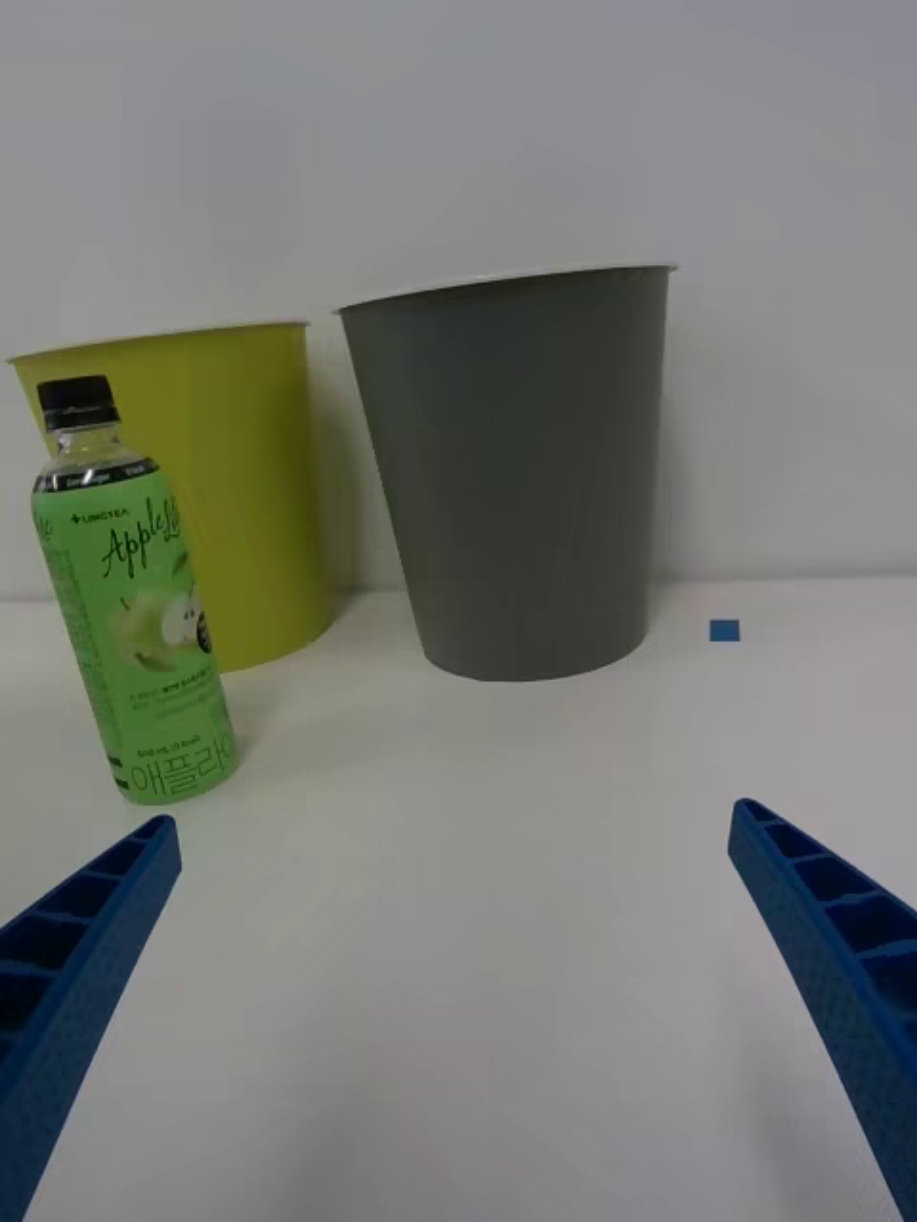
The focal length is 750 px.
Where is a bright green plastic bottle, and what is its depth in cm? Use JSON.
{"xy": [115, 554], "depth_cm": 33.4}
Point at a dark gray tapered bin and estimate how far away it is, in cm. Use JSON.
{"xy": [516, 464], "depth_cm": 40.9}
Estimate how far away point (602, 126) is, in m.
0.499
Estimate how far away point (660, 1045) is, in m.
0.221
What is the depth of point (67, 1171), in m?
0.207
